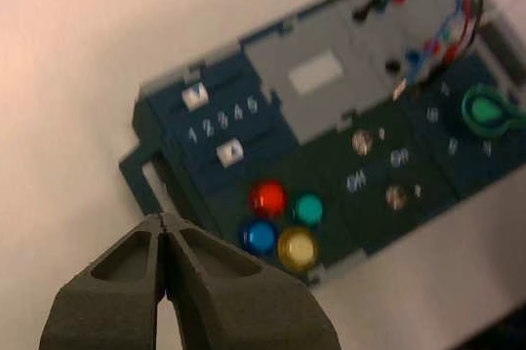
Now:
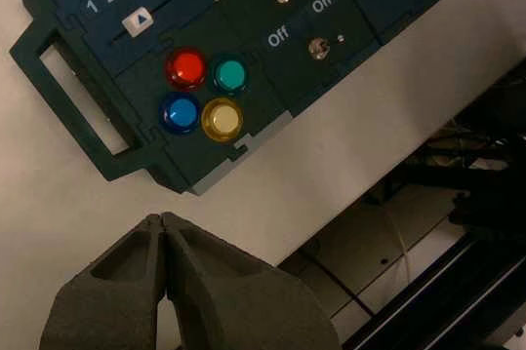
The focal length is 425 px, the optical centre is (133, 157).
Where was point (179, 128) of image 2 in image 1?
[256, 249]
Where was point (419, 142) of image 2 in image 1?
[508, 307]
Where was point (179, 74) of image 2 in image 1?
[261, 202]
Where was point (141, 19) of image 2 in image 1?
[234, 150]
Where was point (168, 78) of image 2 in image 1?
[251, 204]
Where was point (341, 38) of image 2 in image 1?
[418, 189]
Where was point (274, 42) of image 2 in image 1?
[352, 185]
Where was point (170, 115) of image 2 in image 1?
[249, 236]
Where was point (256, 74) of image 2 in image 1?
[333, 211]
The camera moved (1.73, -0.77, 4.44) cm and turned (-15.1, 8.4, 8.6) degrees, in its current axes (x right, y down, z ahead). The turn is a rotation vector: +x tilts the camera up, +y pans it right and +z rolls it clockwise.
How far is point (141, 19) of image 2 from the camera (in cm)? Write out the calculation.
Same point in image 1: (234, 150)
Lens distortion: small
With the camera's turn undone = (234, 150) rotated by (15.1, -8.4, -8.6) degrees = (162, 26)
Shift in x = 162 − 141 = 21 px
Pixels from centre = 162 − 133 = 29 px
Depth = (focal length × move right − pixels from centre × move ahead) / shift = (425 × 1.73 − 29 × 4.44) / 21 = (735.25 − 128.76) / 21 = 606.49 / 21 = 28.9 cm
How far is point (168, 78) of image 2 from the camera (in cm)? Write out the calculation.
Same point in image 1: (251, 204)
Lens distortion: small
With the camera's turn undone = (251, 204) rotated by (15.1, -8.4, -8.6) degrees = (184, 78)
Shift in x = 184 − 168 = 16 px
Pixels from centre = 184 − 133 = 51 px
Depth = (focal length × move right − pixels from centre × move ahead) / shift = (425 × 1.73 − 51 × 4.44) / 16 = (735.25 − 226.44) / 16 = 508.81 / 16 = 31.8 cm
